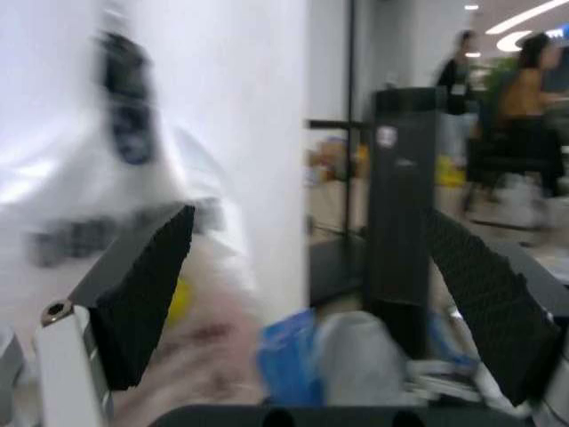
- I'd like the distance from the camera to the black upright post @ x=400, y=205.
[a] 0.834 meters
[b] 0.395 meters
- a
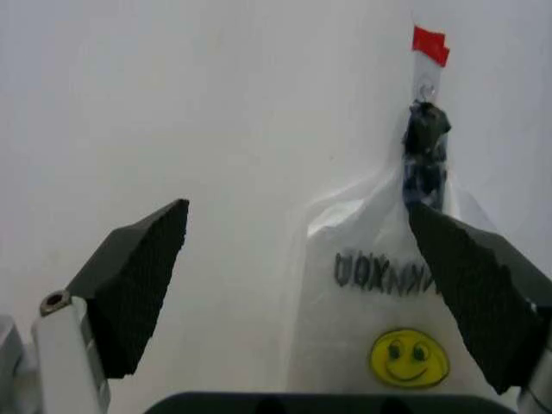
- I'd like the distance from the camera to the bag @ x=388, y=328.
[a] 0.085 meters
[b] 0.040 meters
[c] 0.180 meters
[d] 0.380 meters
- d
